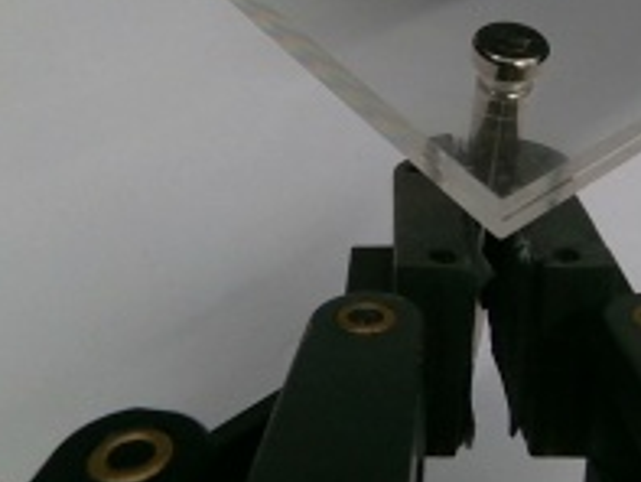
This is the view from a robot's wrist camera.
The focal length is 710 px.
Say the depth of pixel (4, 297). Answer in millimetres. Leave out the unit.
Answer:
136
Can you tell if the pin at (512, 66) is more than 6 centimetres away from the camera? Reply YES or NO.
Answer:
YES
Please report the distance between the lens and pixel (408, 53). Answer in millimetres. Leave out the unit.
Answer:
155
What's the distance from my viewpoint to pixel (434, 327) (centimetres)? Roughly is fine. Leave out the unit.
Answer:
8
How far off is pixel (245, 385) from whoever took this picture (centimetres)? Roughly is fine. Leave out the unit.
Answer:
13
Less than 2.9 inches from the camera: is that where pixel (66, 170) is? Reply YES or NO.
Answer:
NO
